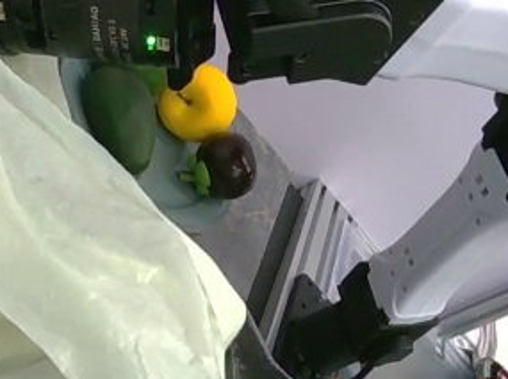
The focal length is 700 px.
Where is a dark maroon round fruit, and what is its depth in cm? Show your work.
Pixel: (229, 155)
Endpoints: (218, 136), (240, 197)
Size in pixels = sqrt((240 - 218)^2 + (197 - 136)^2) = 65 px
True size: about 6.3 cm
Depth = focal length * true size / size in pixels = 700 * 6.3 / 65 = 67.8 cm
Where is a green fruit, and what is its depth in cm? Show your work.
Pixel: (118, 104)
Endpoints: (86, 76), (154, 144)
Size in pixels = sqrt((154 - 86)^2 + (144 - 76)^2) = 96 px
True size: about 8.2 cm
Depth = focal length * true size / size in pixels = 700 * 8.2 / 96 = 59.8 cm
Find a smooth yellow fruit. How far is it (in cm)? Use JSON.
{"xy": [198, 112], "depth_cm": 68.1}
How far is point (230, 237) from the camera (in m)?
0.733
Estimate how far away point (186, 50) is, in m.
0.257
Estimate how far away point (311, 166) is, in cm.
95.0
